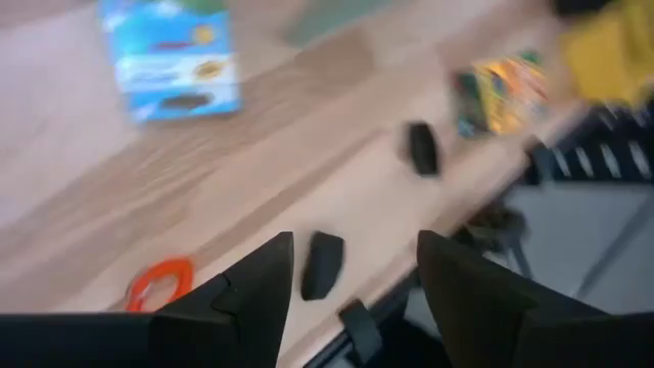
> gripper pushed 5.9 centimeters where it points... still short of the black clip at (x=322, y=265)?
yes
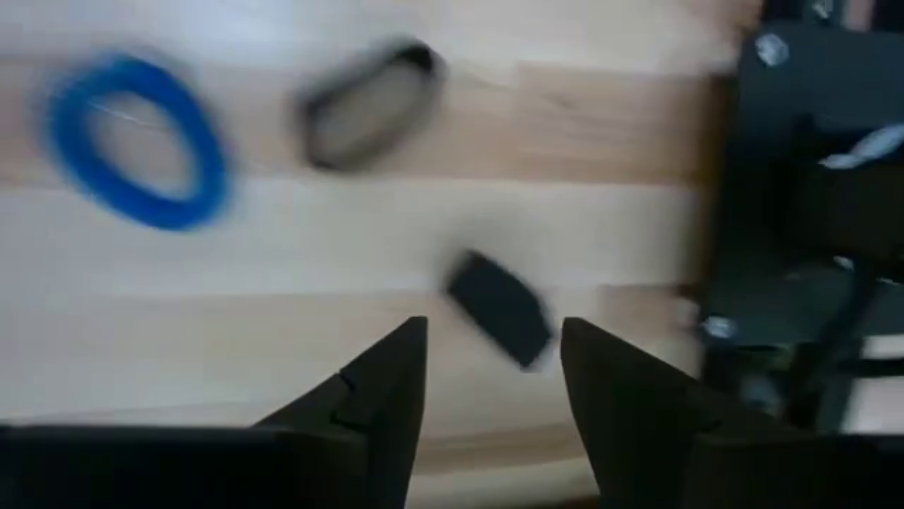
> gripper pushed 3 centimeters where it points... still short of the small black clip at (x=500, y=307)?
yes
